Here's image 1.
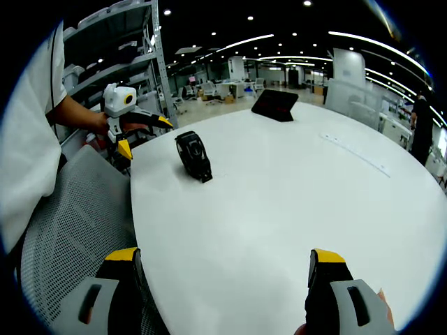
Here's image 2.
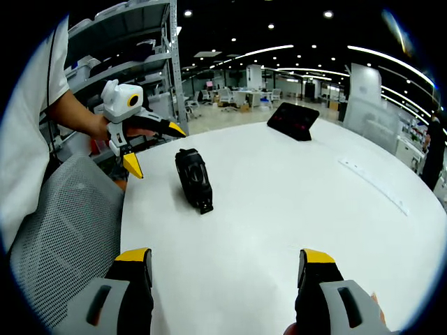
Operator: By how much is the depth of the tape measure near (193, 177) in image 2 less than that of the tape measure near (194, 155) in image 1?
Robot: 4.8 centimetres
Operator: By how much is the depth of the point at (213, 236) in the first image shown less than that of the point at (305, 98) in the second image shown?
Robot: 465.1 centimetres
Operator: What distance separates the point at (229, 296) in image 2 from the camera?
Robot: around 13.0 centimetres
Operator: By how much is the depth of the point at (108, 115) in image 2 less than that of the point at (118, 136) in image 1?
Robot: 4.9 centimetres
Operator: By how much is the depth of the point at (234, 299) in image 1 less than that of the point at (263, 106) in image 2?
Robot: 426.3 centimetres
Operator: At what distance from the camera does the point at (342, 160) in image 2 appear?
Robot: around 34.5 centimetres
